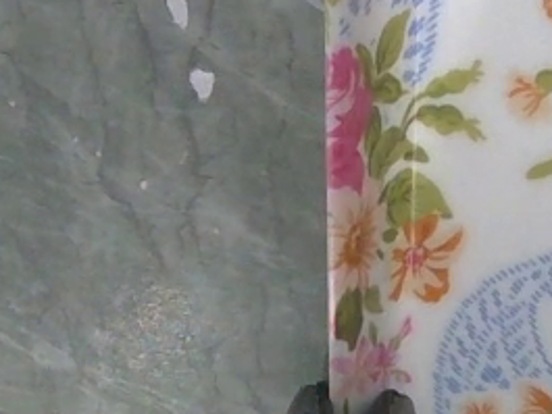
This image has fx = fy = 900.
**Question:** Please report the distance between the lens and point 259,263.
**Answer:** 5.9 inches

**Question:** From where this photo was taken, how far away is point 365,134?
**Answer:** 5.2 inches

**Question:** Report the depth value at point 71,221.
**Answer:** 6.0 inches

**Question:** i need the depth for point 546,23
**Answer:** 4.9 inches

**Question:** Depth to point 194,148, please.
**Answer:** 5.7 inches

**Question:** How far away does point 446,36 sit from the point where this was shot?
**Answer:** 5.0 inches

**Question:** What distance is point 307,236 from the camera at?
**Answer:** 5.7 inches

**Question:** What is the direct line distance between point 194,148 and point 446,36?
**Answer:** 1.7 inches

